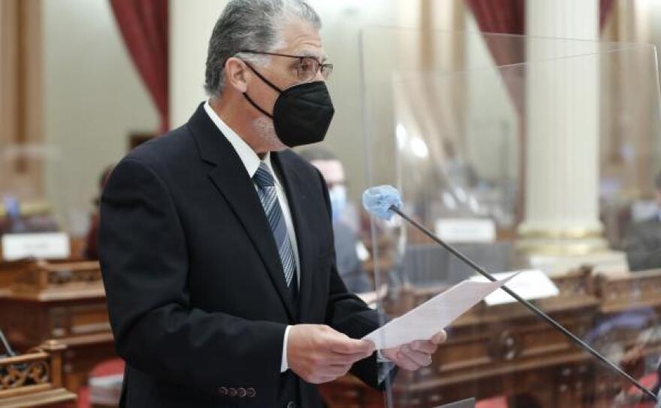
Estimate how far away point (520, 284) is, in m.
5.887
